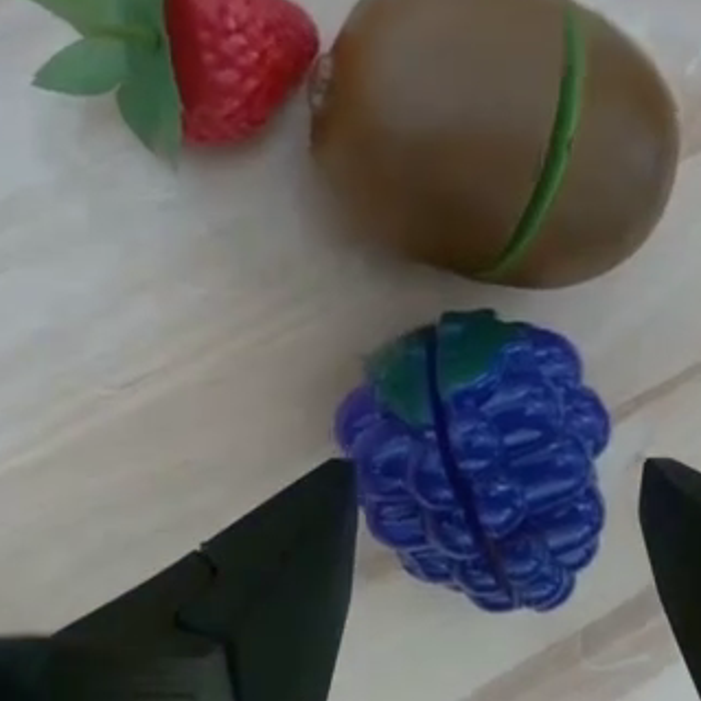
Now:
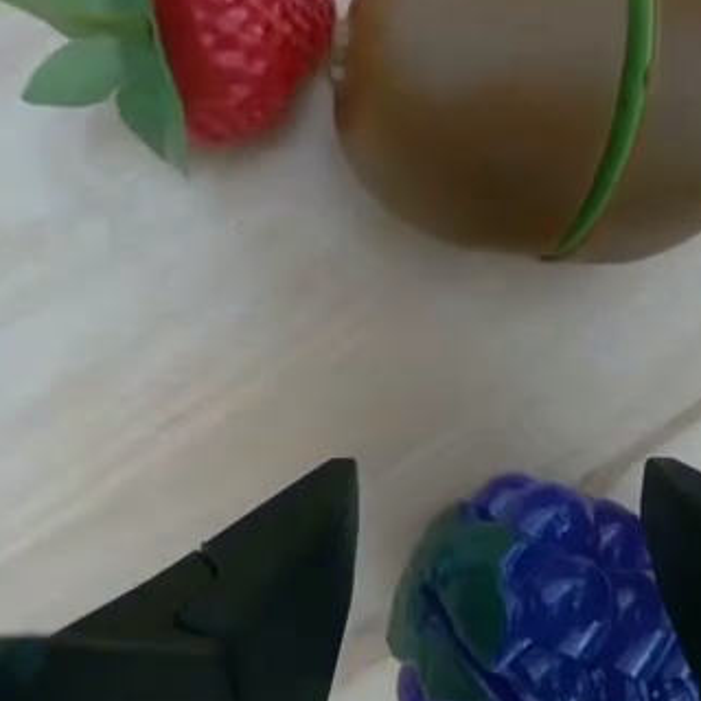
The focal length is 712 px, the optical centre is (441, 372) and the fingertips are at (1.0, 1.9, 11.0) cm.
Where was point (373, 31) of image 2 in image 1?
[354, 70]
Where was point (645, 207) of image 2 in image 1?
[563, 244]
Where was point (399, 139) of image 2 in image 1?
[365, 161]
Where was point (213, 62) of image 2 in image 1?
[212, 77]
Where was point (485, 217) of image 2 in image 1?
[430, 236]
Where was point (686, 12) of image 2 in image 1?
[607, 89]
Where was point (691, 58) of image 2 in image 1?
[608, 126]
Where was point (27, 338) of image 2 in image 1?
[4, 295]
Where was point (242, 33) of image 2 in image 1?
[239, 56]
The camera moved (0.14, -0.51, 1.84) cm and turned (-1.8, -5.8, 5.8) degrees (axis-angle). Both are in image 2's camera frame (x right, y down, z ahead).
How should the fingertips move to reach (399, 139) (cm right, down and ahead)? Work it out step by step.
Match in image 1: (365, 161)
Lens distortion: small, but the parallax is too slight for a reliable depth
Depth by eye ≈ 9.4 cm
Right of the camera = (x - centre x) · depth / focal length = (399 - 441) · 9.4 / 712 = -0.6 cm
Down from the camera = (y - centre y) · depth / focal length = (139 - 372) · 9.4 / 712 = -3.1 cm
From the fingertips = (right, down, depth) - fingertips = (-0.6, -3.1, 9.4) - (1.0, 1.9, 11.0) = (-1.6, -5.0, -1.6) cm
Between the fingers? no
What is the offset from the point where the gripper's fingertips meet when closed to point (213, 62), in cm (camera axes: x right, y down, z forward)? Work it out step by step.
Match in image 1: (212, 77)
Lens distortion: small
With the camera's turn undone = (212, 77) rotated by (1.8, 5.8, -5.8) degrees = (258, 80)
Disparity in x = 258 - 213 = 45 px
Pixels from centre = 258 - 441 = -183 px
Depth = (focal length · move right - pixels from centre · move ahead) / disparity = (712 · 0.14 - (-183) · 1.84) / 45 = (99.68 - (-336.72)) / 45 = 436.4 / 45 = 9.7 cm
Right of the camera = (x - centre x) · depth / focal length = (213 - 441) · 9.7 / 712 = -3.1 cm
Down from the camera = (y - centre y) · depth / focal length = (62 - 372) · 9.7 / 712 = -4.2 cm
From the fingertips = (right, down, depth) - fingertips = (-3.1, -4.2, 9.7) - (1.0, 1.9, 11.0) = (-4.1, -6.1, -1.3) cm
Between the fingers? no
